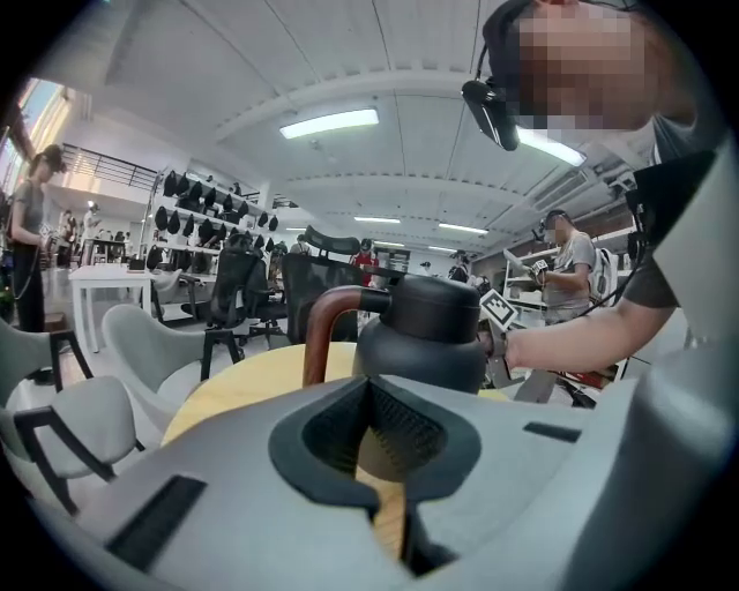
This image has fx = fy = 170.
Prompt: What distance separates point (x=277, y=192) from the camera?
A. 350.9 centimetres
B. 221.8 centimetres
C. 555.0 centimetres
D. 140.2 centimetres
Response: A

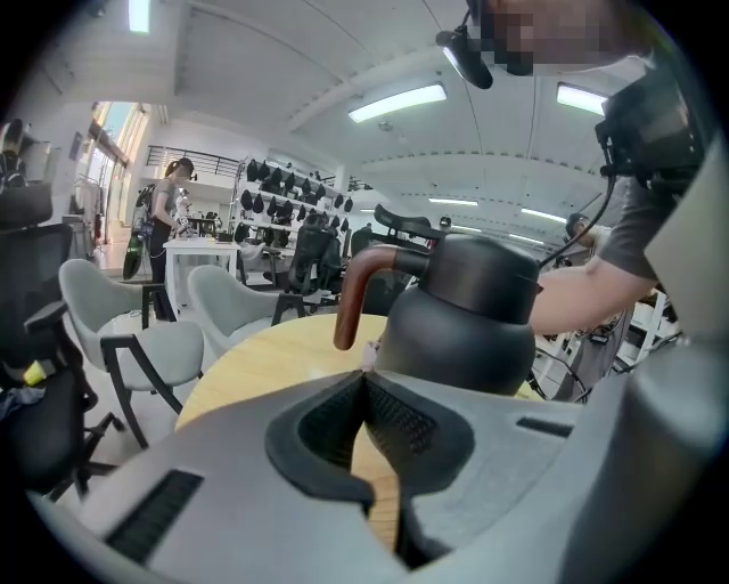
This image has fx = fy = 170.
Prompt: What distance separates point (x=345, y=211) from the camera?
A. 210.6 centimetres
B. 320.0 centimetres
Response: B

